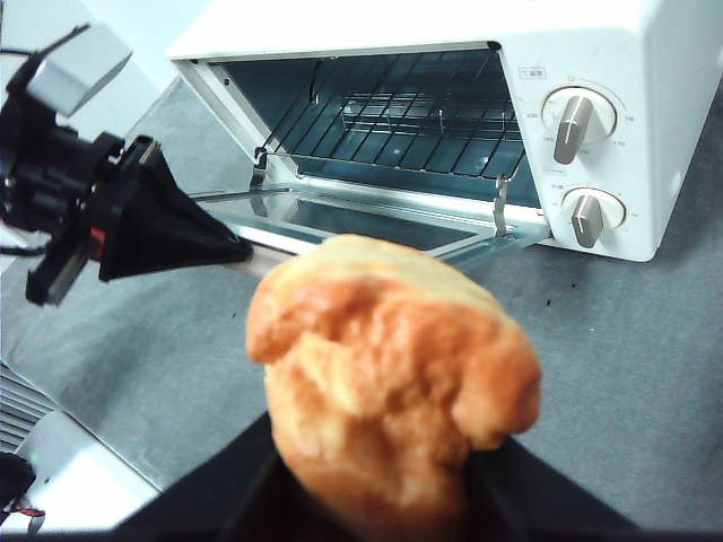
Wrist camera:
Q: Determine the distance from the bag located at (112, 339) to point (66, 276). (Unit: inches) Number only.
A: Not in the image.
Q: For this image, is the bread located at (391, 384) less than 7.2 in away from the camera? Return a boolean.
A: True
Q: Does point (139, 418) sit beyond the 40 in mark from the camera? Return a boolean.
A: False
